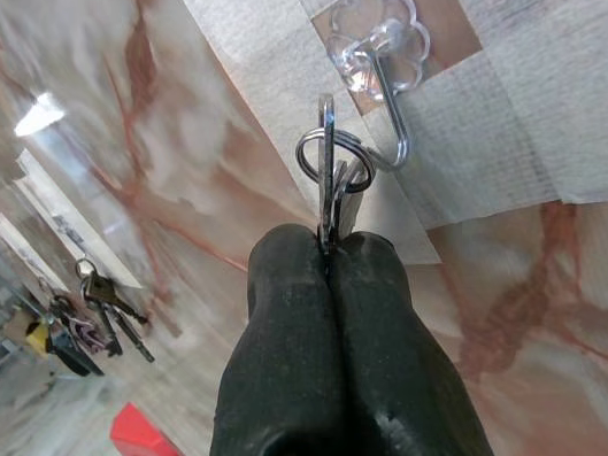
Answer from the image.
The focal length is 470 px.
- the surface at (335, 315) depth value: 73 millimeters
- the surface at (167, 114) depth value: 156 millimeters
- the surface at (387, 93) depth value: 96 millimeters
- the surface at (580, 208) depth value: 87 millimeters
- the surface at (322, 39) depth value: 99 millimeters
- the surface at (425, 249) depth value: 116 millimeters
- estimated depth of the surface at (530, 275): 104 millimeters
